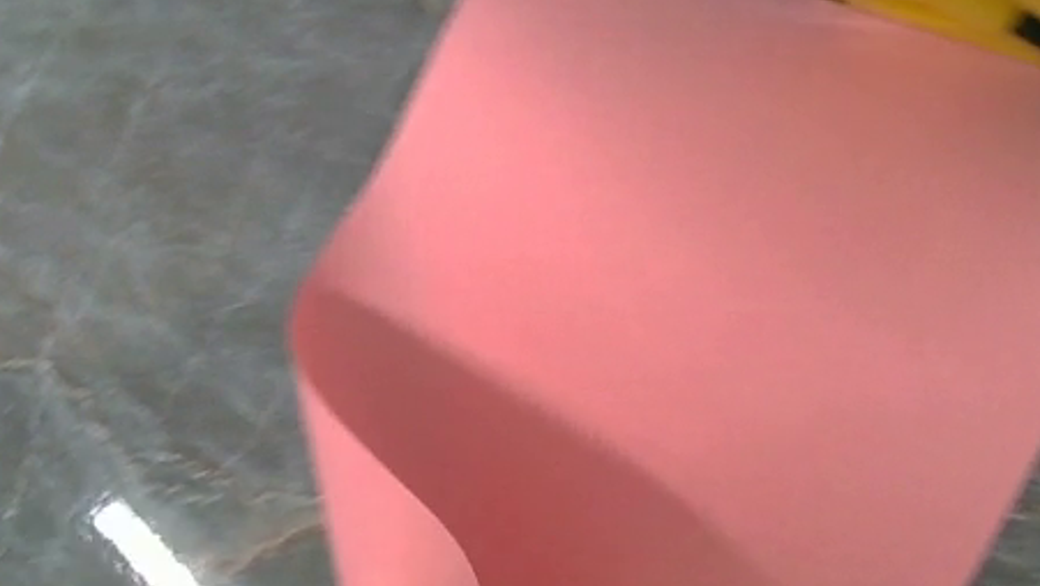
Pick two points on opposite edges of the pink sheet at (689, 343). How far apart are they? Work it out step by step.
Physical size ~ 9.7 cm
Opposite edges: (376, 173), (1002, 514)
Size in the image = sqrt((1002 - 376)**2 + (514 - 173)**2) = 713 px
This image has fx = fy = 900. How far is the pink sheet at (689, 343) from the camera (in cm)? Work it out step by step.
Depth = focal length * physical size / size in the image = 900 * 9.7 / 713 = 12.2 cm
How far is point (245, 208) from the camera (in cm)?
13.9
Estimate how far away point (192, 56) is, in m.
0.144
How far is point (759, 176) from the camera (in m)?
0.124
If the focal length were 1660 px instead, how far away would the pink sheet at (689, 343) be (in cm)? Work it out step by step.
Depth = focal length * physical size / size in the image = 1660 * 9.7 / 713 = 22.6 cm
